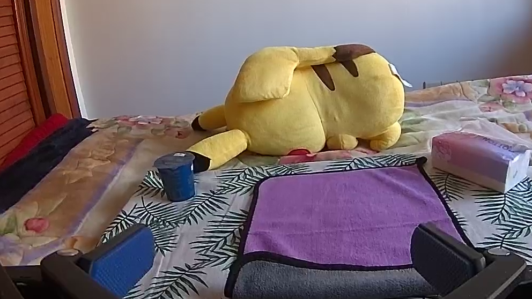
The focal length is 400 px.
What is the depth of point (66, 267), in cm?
8.4
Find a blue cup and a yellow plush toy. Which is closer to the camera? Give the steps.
Blue cup: pixel (177, 176), depth ≈ 60.5 cm
Yellow plush toy: pixel (313, 101), depth ≈ 79.7 cm
Compare the depths: 60.5 < 79.7
Answer: blue cup
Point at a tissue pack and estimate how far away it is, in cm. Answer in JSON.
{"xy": [480, 160], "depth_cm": 55.7}
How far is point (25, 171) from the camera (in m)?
0.69
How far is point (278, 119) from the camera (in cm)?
77.5
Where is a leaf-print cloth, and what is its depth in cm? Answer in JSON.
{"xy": [189, 222], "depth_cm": 56.0}
